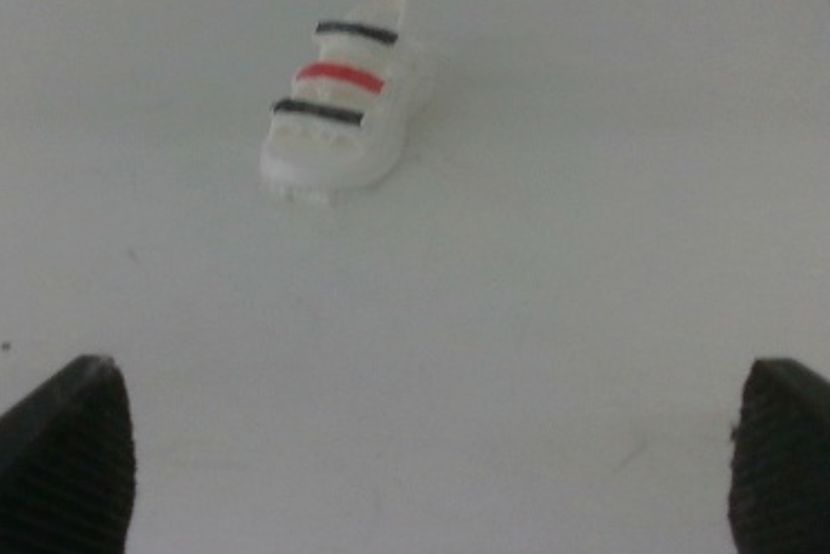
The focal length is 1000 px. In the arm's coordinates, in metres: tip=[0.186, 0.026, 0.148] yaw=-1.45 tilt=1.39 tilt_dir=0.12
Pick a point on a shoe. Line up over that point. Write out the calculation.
Shoe: pixel (346, 119)
Where the gripper would land: below the picture
Gap right in the picture ≈ -0.023 m
Gap up in the picture ≈ 0.288 m
Picture right, in the arm's axes = (cos(yaw), sin(yaw)) = (cos(-1.45), sin(-1.45)) = (0.121, -0.993)
Picture up, in the arm's axes = (-sin(yaw), cos(yaw)) = (0.993, 0.121)
Move = gap right × picture right + gap up × picture up = -0.023 × (0.121, -0.993) + 0.288 × (0.993, 0.121) = (0.283, 0.058) m
New position = tip + move = (0.186, 0.026) + (0.283, 0.058) = (0.469, 0.084) m
Length of the move = √(0.283² + 0.058²) = 0.289 m
Already lined up (within 0.02 m)? 0.289 ≥ 0.02, so no
